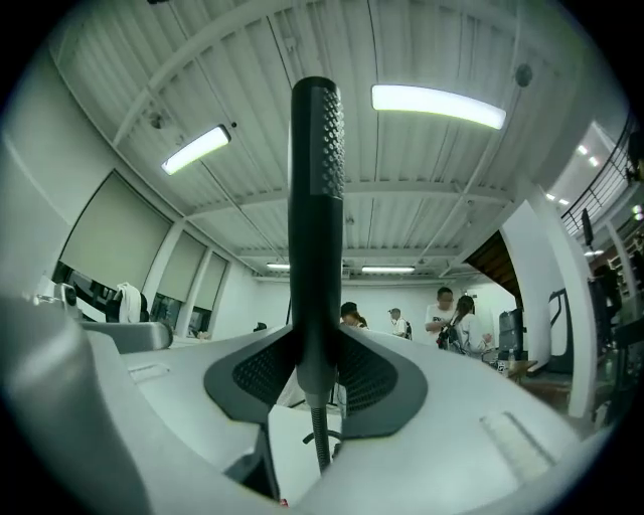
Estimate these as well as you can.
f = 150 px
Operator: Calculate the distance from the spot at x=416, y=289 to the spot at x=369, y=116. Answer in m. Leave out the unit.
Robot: 4.24
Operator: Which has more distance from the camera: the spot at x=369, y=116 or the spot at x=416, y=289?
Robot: spot at x=416, y=289
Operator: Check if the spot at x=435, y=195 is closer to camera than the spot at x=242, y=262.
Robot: Yes
